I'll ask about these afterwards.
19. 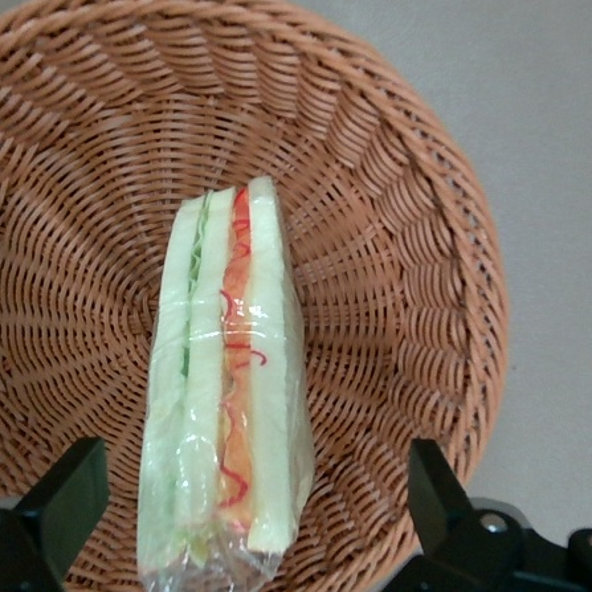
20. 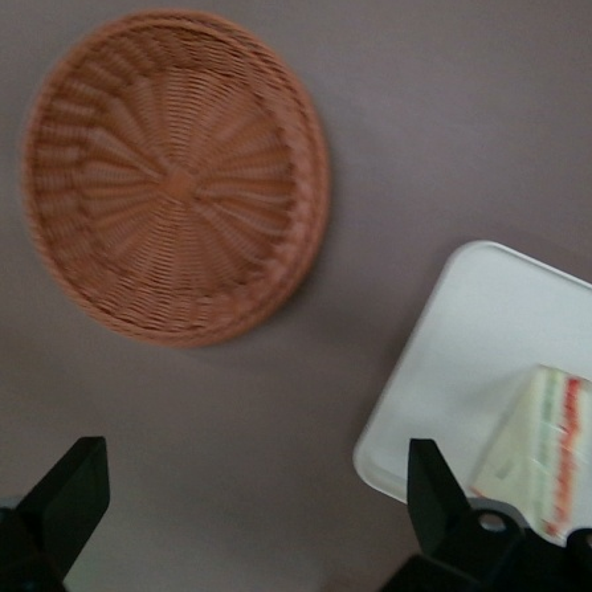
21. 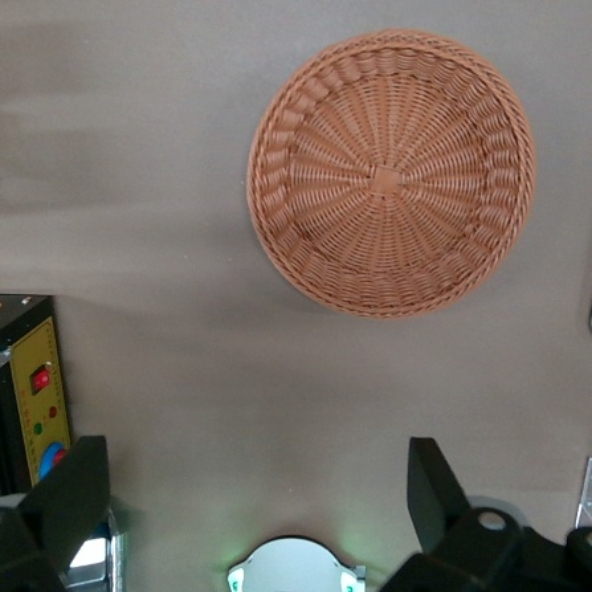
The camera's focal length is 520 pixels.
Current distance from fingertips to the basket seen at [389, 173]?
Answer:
approximately 0.447 m
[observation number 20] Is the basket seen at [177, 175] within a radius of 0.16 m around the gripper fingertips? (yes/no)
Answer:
no
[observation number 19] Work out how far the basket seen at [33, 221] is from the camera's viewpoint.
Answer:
approximately 0.260 m
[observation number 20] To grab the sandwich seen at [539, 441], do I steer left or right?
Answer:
right
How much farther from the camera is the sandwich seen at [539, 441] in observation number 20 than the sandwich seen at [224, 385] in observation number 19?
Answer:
0.254 m
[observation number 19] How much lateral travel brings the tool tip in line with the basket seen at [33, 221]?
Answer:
left 0.123 m
